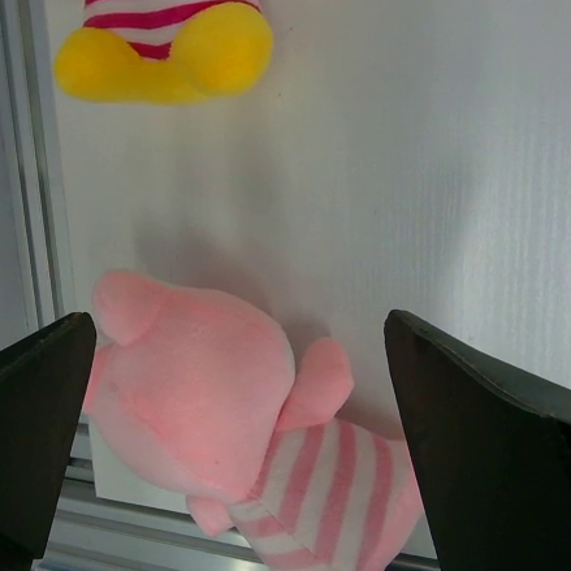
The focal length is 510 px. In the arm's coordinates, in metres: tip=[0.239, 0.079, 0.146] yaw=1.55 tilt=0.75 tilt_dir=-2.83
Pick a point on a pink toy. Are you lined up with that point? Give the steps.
Pink toy: pixel (197, 401)
Going straight down, the gripper lands at: (311, 254)
Error right in the picture ≈ -0.036 m
Error up in the picture ≈ -0.053 m
Picture right, in the arm's axes = (cos(yaw), sin(yaw)) = (cos(1.55), sin(1.55)) = (0.021, 1.000)
Picture up, in the arm's axes = (-sin(yaw), cos(yaw)) = (-1.000, 0.021)
Move = error right × picture right + error up × picture up = -0.036 × (0.021, 1.000) + (-0.053) × (-1.000, 0.021) = (0.052, -0.037) m
Target = tip + move = (0.239, 0.079) + (0.052, -0.037) = (0.291, 0.042) m
Distance to move = √(0.052² + (-0.037)²) = 0.064 m
Lined up (within 0.02 m)? 0.064 ≥ 0.02, so no
